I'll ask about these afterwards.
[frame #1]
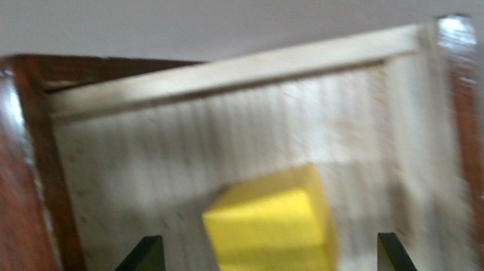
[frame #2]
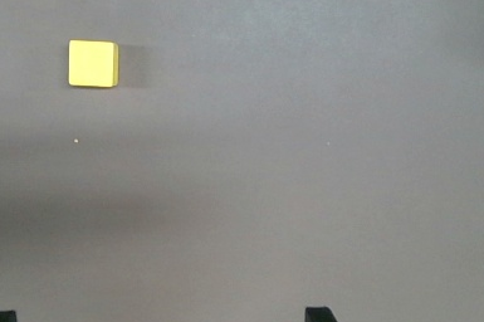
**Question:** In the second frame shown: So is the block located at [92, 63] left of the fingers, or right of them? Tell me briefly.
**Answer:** Going by the photo, left.

